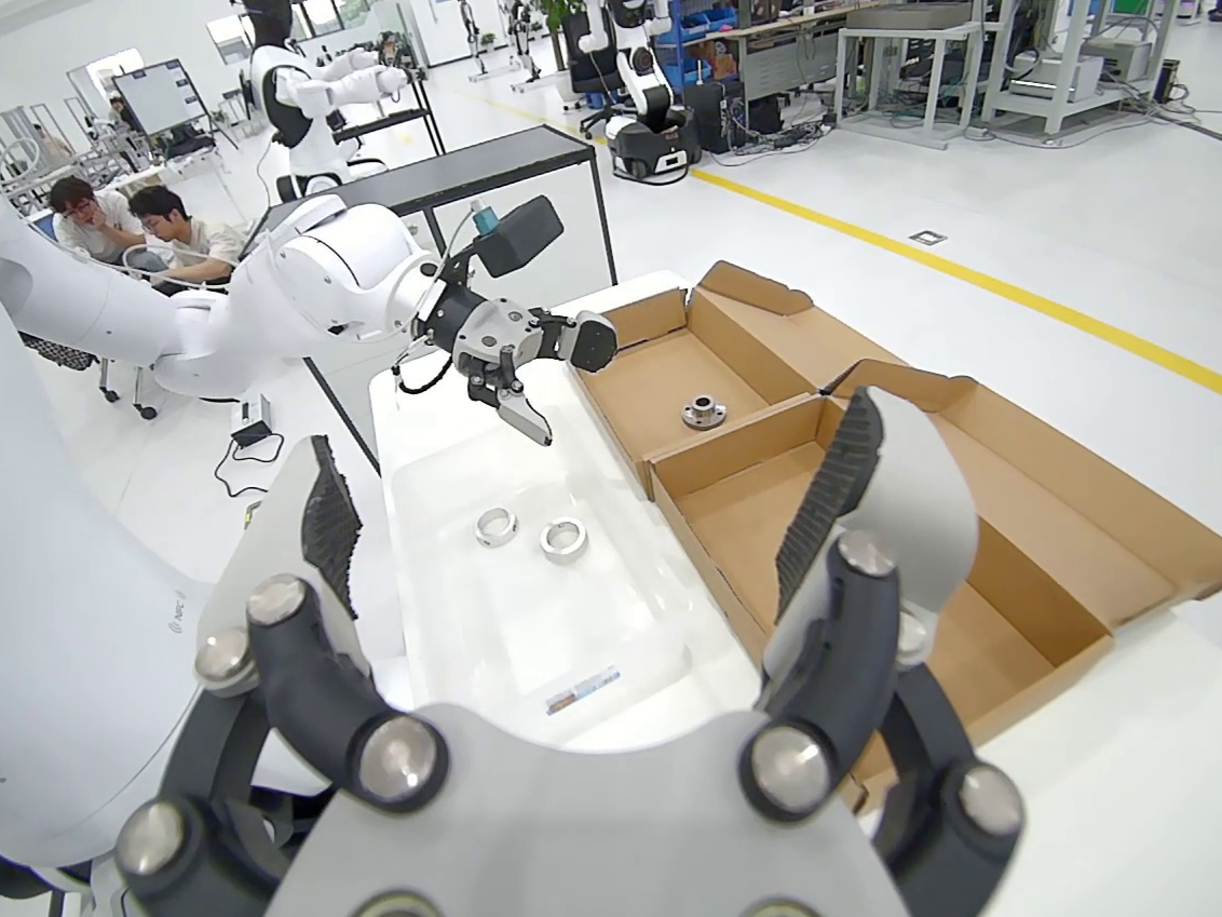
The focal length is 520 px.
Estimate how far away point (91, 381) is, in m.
2.795
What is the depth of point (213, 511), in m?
1.748
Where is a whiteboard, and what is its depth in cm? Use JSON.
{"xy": [163, 97], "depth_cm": 405.6}
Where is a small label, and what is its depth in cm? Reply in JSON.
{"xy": [609, 676], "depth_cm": 44.5}
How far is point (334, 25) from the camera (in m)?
5.211
